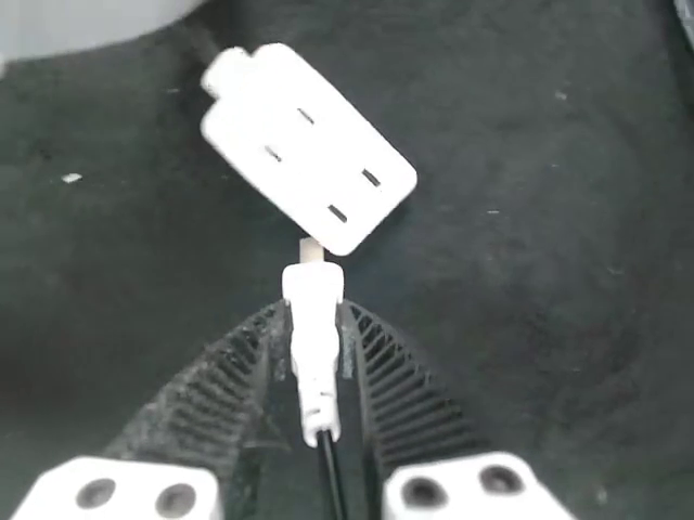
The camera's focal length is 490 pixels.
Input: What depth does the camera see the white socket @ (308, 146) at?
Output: about 5.2 inches
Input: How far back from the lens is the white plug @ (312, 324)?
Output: about 4.8 inches
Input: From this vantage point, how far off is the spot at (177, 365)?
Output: about 6.1 inches
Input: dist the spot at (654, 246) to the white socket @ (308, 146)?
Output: about 4.1 inches
